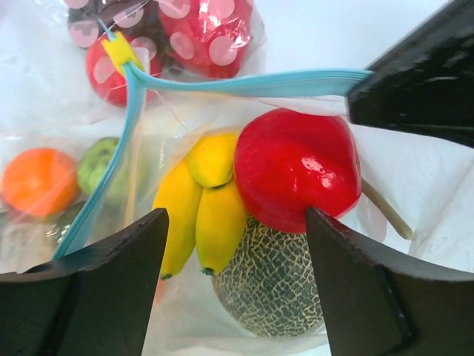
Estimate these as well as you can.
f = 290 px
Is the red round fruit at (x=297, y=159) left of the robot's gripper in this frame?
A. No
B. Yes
A.
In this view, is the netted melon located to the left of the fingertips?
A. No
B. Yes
A.
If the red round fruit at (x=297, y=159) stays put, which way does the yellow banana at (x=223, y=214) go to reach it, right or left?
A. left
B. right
B.
